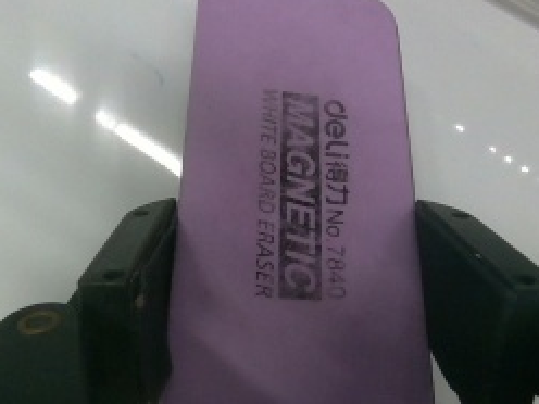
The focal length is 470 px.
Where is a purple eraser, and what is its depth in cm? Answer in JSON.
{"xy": [301, 389], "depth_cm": 7.6}
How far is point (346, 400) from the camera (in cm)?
7.6
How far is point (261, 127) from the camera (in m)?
0.088
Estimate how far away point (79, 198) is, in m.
0.122
